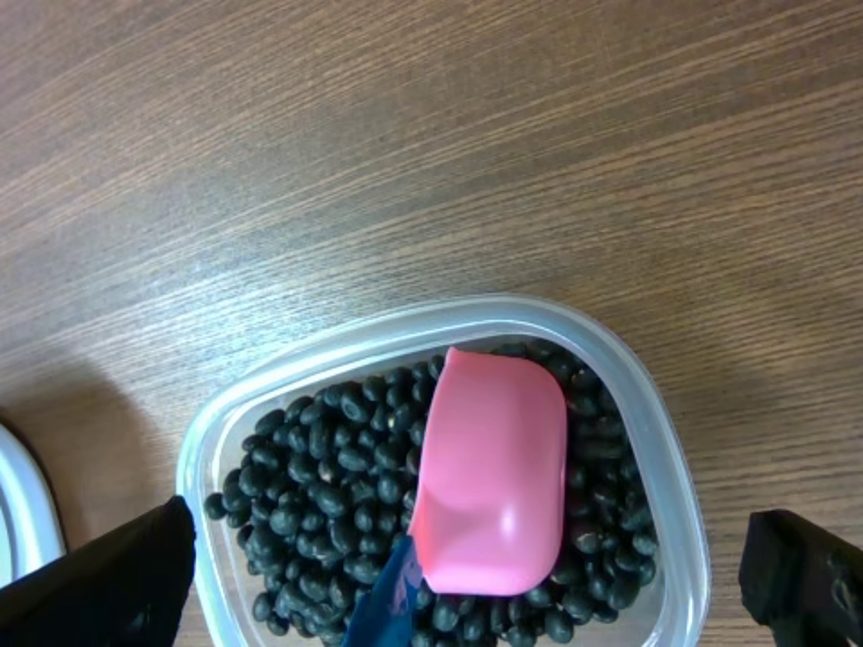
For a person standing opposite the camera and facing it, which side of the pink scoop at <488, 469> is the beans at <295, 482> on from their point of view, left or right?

right

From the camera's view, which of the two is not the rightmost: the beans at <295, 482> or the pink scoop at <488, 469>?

the beans

